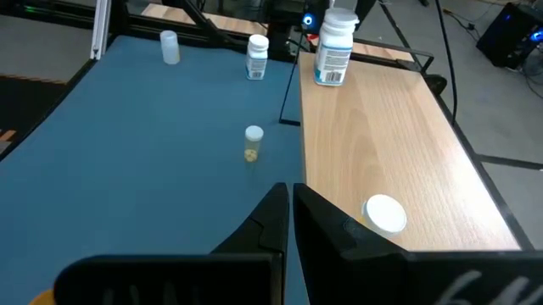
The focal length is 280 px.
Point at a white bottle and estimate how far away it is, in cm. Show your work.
Position in the image: (334, 49)
Edge pixels: (319, 43), (351, 50)
Size in pixels = √((351 - 319)² + (50 - 43)²) = 33 px
Real size ≈ 3.8 cm
Depth = focal length · real size / size in pixels = 280 · 3.8 / 33 = 32.2 cm
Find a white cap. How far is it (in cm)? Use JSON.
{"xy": [383, 212], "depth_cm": 17.0}
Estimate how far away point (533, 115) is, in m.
2.214
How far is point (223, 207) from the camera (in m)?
0.383
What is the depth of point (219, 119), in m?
0.497
